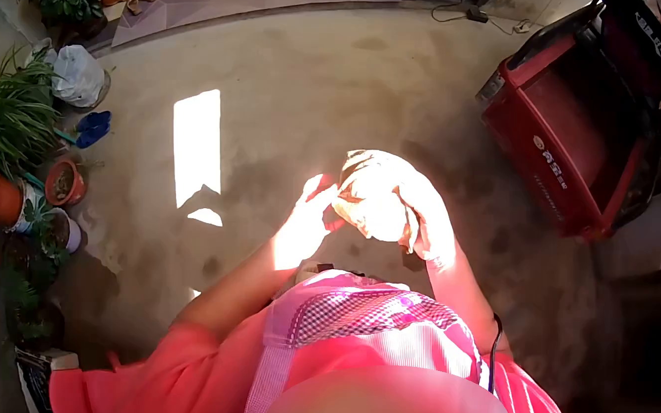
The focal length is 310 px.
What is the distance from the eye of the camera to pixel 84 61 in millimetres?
1139

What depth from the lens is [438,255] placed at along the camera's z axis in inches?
15.38

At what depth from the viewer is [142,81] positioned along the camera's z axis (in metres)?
1.445

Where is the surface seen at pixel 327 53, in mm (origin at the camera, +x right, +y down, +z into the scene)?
(-5, -887, 1622)

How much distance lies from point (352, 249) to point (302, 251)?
0.862 metres

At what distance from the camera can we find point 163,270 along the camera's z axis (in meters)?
1.249

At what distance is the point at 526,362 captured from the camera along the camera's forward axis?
1261 mm

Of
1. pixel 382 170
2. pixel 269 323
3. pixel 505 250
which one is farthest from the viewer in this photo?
pixel 505 250

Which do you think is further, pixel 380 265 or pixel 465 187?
pixel 465 187

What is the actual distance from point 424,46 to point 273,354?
1.821 meters

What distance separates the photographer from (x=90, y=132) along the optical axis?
1278mm

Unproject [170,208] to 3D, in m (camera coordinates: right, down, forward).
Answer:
(-0.740, 0.019, 1.283)

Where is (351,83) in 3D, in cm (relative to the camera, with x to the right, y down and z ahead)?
(12.3, -67.8, 159.3)

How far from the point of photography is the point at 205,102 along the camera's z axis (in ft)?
4.589

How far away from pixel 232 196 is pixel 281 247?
1.009 metres

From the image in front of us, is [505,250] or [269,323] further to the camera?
[505,250]

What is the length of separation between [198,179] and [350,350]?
128.9cm

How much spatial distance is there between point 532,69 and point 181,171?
1.609 metres

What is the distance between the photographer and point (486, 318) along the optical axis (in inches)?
14.50

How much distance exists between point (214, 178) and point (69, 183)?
0.855 metres

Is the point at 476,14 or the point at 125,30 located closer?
the point at 125,30

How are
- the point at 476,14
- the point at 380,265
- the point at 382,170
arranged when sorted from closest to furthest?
the point at 382,170 → the point at 380,265 → the point at 476,14

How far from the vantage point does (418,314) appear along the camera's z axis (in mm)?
281
